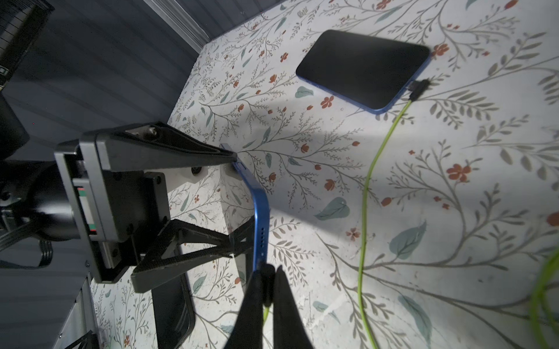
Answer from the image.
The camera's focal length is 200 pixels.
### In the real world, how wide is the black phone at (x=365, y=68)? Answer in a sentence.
The black phone at (x=365, y=68) has a width of 7.7 centimeters.

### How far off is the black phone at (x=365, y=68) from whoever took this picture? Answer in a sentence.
The distance from the camera to the black phone at (x=365, y=68) is 21.5 centimeters.

